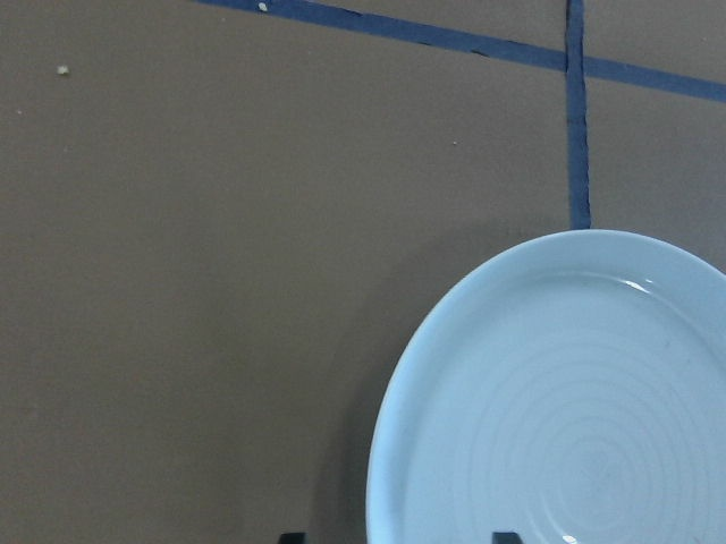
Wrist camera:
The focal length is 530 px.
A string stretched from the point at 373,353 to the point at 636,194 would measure 141 millimeters.
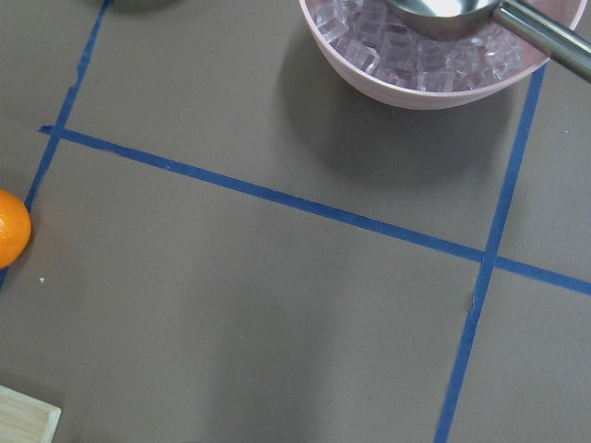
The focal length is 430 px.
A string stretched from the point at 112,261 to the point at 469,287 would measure 308 millimeters.
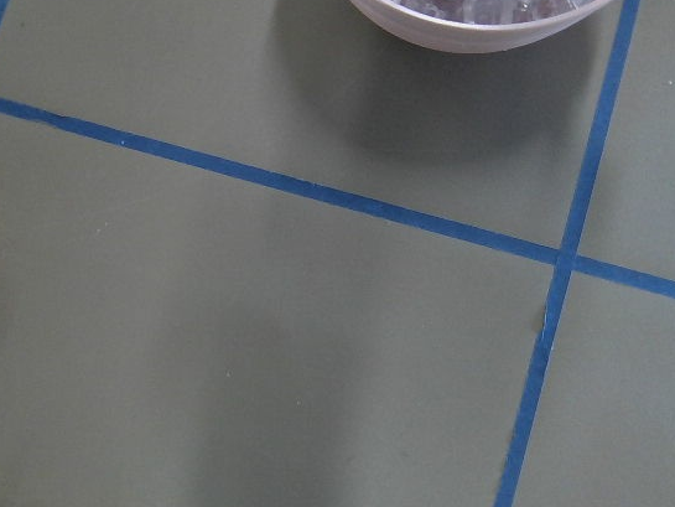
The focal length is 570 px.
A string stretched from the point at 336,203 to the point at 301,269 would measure 47 millimeters.
